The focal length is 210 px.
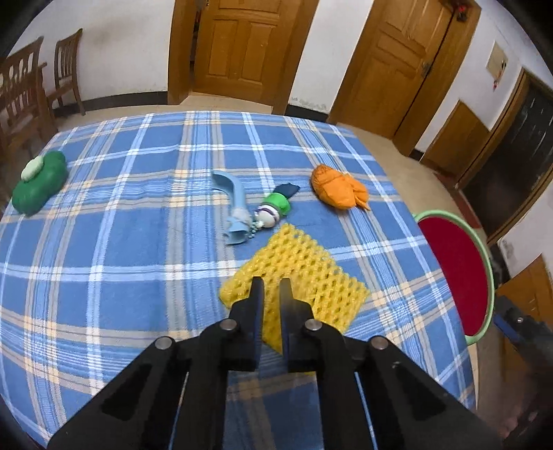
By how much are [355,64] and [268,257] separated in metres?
1.726

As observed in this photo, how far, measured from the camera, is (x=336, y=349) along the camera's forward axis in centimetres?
6.4

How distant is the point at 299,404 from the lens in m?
0.099

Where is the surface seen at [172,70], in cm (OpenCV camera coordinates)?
(-77.8, -122.2, 115.7)

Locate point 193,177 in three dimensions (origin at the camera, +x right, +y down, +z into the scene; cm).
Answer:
(-7.8, -5.0, 19.1)

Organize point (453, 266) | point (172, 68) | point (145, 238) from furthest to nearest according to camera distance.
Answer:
point (172, 68) → point (453, 266) → point (145, 238)

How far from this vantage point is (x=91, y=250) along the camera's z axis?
124mm

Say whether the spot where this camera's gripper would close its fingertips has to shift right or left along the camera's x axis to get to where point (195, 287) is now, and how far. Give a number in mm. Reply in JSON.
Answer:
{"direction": "left", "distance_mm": 53}

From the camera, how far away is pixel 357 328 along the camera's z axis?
13.7 cm

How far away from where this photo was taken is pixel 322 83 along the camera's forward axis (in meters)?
1.316

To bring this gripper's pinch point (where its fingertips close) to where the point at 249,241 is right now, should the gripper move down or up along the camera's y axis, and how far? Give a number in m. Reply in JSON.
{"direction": "up", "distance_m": 0.026}

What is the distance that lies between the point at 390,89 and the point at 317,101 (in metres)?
0.813

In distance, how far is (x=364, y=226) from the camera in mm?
201

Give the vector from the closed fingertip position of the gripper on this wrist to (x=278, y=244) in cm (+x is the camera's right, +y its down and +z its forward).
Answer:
(0.3, -2.4, 2.3)

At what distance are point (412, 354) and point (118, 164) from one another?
34.4 centimetres

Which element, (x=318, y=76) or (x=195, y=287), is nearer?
(x=195, y=287)

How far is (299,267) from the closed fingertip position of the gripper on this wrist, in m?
0.023

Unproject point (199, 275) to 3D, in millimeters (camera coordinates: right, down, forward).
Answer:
(-52, 32, 139)

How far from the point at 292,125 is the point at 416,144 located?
2.100m

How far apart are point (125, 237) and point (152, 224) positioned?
26 millimetres

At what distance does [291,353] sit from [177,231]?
0.418 feet

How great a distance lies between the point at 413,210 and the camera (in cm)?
124.5

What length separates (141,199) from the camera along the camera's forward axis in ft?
0.537

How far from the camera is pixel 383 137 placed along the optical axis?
6.317ft

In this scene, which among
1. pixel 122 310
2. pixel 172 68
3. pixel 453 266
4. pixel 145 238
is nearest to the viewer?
pixel 122 310

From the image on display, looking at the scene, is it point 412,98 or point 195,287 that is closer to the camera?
point 195,287

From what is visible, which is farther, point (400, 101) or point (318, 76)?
point (400, 101)
